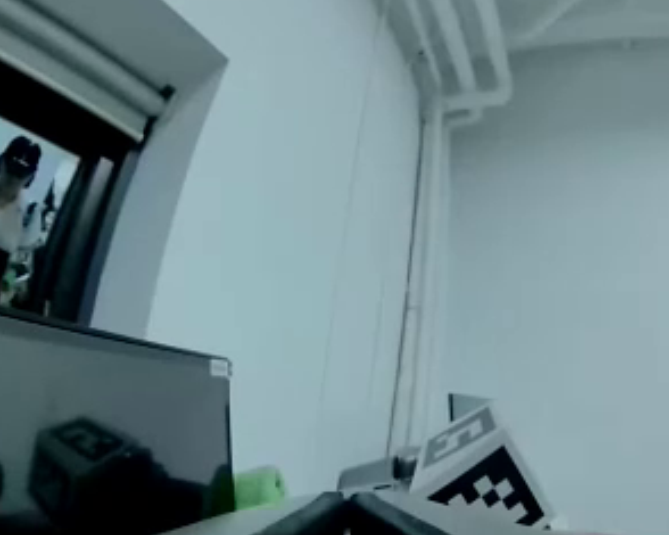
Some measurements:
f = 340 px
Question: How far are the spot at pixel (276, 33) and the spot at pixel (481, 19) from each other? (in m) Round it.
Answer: 1.10 metres.

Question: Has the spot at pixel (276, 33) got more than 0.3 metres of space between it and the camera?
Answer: Yes.

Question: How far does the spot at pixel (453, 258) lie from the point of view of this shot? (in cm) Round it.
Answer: 172 centimetres.

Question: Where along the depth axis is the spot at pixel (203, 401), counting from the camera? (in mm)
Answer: 181 millimetres.

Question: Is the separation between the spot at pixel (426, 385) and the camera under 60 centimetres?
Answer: No.

